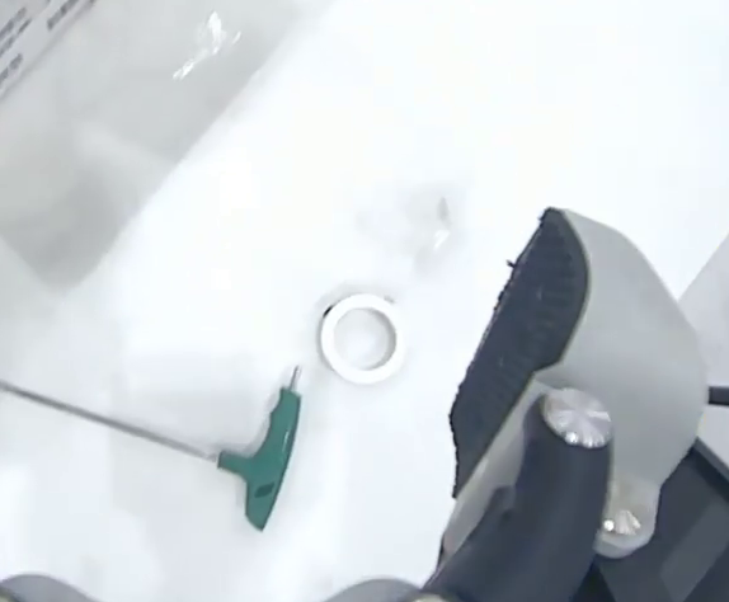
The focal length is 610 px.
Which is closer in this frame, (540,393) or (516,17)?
(540,393)

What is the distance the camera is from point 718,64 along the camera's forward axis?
412 mm

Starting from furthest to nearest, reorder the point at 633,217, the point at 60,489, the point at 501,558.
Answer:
the point at 633,217 > the point at 60,489 > the point at 501,558

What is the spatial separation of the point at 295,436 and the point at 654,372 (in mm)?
278

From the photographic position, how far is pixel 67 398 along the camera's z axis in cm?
33.6

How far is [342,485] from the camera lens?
0.366 meters

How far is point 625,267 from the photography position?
0.100 m

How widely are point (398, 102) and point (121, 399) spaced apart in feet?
0.799

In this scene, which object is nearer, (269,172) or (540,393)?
(540,393)

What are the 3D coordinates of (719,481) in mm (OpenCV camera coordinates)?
(496, 253, 984)

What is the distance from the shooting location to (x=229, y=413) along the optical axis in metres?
0.354

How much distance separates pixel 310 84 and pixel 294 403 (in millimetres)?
190

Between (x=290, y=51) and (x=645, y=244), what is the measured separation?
0.806 ft

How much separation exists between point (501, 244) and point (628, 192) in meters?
0.087

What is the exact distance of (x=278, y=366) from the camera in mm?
359

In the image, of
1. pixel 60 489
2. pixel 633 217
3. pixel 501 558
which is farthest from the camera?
pixel 633 217

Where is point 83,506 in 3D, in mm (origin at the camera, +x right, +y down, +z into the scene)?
(-161, 119, 338)

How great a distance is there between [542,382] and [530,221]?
0.308 meters

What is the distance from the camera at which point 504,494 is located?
8.3 centimetres

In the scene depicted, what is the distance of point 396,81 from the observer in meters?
0.372

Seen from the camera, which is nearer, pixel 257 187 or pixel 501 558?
pixel 501 558

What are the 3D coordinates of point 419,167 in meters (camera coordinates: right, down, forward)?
(0.032, -0.081, 0.374)

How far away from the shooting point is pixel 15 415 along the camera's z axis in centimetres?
33.0
